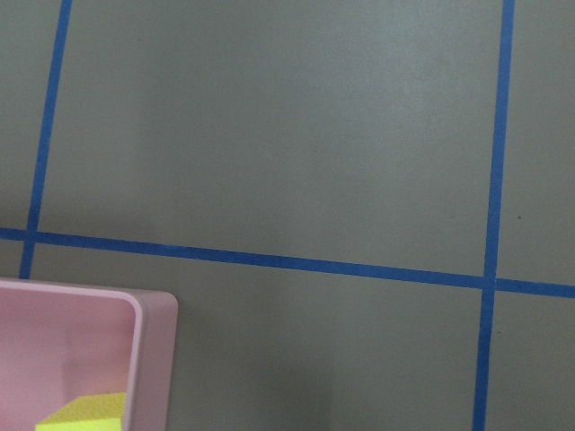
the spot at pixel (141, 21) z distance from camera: 14.8 in
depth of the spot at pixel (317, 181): 14.0 in
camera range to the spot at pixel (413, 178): 13.8 in
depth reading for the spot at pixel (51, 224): 14.2 in
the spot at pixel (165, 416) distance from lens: 13.0 in
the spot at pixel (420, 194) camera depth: 13.8 in
